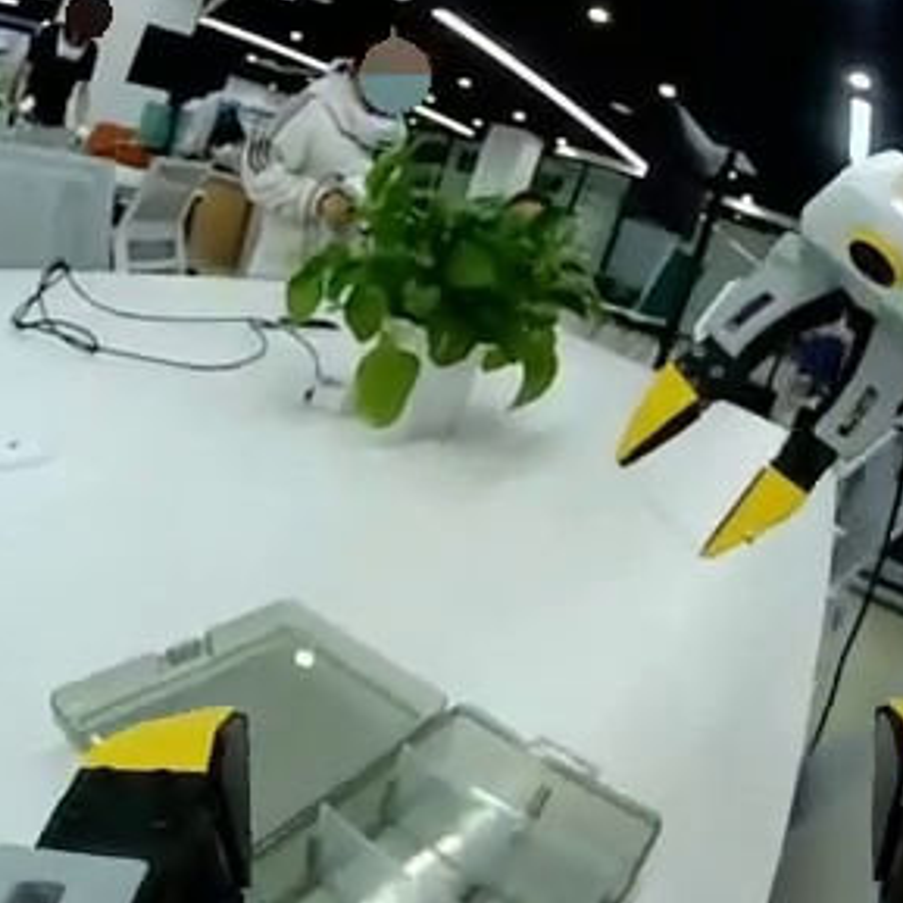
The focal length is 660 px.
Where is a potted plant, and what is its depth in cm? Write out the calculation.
Location: (454, 289)
Edges: (370, 423), (494, 202)
Size in the image = √((494 − 370)² + (423 − 202)²) = 253 px
Real size ≈ 26.9 cm
Distance from the camera = focal length × real size ÷ size in the image = 660 × 26.9 ÷ 253 = 70.2 cm
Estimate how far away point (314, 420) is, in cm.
67.7
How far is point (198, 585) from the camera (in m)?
0.361
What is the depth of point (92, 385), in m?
0.539
